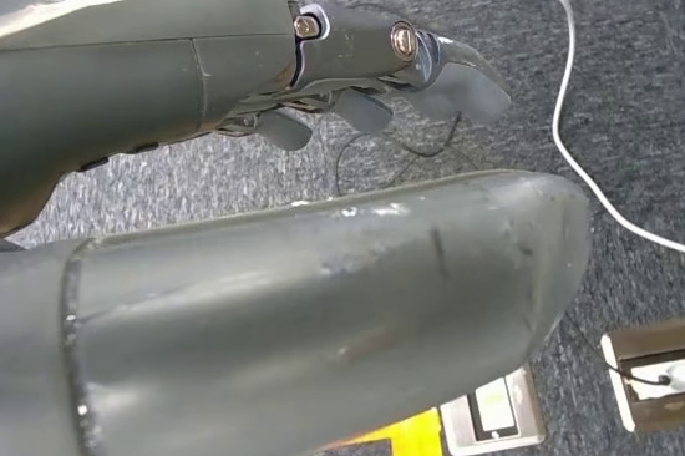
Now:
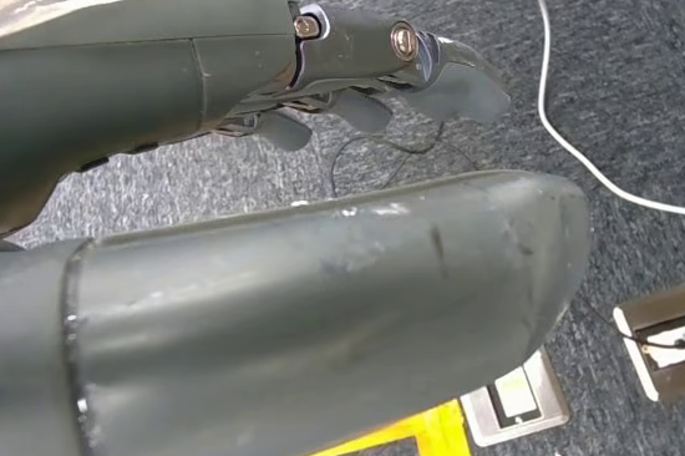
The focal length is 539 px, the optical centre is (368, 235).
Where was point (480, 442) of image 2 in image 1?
[454, 452]
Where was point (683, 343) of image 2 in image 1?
[666, 379]
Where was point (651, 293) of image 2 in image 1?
[641, 325]
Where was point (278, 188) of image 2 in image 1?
[280, 173]
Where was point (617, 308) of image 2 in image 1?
[605, 335]
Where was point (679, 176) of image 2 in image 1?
[683, 211]
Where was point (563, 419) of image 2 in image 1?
[539, 439]
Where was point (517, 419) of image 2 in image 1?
[494, 433]
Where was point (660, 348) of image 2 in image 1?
[643, 383]
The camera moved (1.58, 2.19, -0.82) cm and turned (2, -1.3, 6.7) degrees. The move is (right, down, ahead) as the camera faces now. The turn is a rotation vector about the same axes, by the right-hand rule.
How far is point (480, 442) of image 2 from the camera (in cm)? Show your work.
Match in image 1: (454, 452)
Lens distortion: small
Corrected for the turn = (454, 452) rotated by (-2, 1.3, -6.7) degrees = (494, 463)
Shift in y = 463 - 442 = 21 px
Pixels from centre = 463 - 235 = 228 px
Depth = (focal length * move down - pixels from centre * move ahead) / shift = (539 * 2.19 - 228 * (-0.82)) / 21 = (1180.41 - (-186.96)) / 21 = 1367.37 / 21 = 65.1 cm
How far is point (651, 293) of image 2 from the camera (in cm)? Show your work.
Match in image 1: (641, 325)
Lens distortion: small
Corrected for the turn = (641, 325) rotated by (-2, 1.3, -6.7) degrees = (668, 312)
Shift in y = 312 - 293 = 19 px
Pixels from centre = 312 - 235 = 77 px
Depth = (focal length * move down - pixels from centre * move ahead) / shift = (539 * 2.19 - 77 * (-0.82)) / 19 = (1180.41 - (-63.14)) / 19 = 1243.55 / 19 = 65.5 cm
